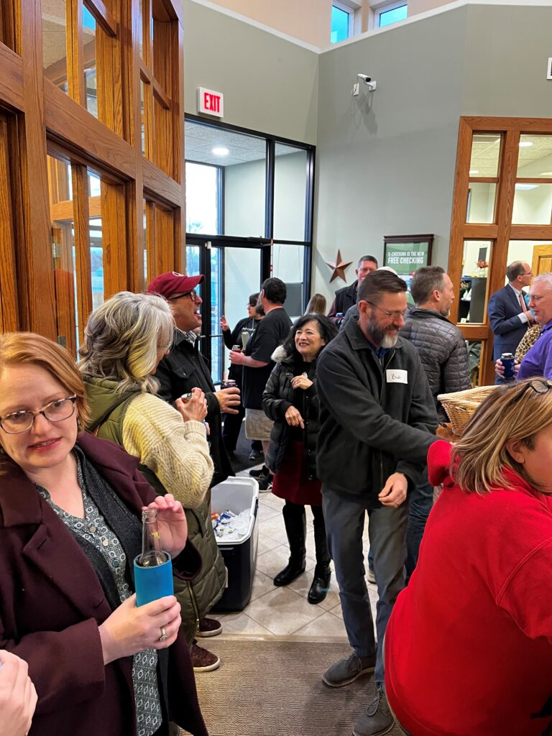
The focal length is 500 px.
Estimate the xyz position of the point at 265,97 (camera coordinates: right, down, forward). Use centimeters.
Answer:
(-14, -359, 661)

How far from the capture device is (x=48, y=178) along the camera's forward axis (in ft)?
5.88

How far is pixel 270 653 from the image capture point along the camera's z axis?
242 cm

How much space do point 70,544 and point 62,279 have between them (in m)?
1.34

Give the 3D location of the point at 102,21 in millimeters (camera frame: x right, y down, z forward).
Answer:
(-843, -1684, 2424)

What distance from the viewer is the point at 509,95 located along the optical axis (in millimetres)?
5918

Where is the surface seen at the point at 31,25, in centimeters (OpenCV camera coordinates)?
(-77, -108, 157)

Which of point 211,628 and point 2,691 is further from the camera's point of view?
point 211,628

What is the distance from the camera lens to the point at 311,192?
7551 mm

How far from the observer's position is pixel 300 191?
7566 mm

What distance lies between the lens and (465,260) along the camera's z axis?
251 inches

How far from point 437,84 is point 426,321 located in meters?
4.63

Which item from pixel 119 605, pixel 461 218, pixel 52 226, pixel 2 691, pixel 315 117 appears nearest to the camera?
pixel 2 691

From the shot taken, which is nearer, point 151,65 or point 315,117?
point 151,65

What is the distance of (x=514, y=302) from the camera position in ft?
17.8

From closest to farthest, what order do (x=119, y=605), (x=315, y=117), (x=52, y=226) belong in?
(x=119, y=605), (x=52, y=226), (x=315, y=117)

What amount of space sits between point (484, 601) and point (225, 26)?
6800mm

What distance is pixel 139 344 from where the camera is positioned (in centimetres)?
169

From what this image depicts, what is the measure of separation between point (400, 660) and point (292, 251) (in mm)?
6805

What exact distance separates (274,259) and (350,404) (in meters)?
5.68

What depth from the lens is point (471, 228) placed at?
6.18 m

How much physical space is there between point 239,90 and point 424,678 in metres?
6.67

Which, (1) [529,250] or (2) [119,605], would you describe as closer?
(2) [119,605]
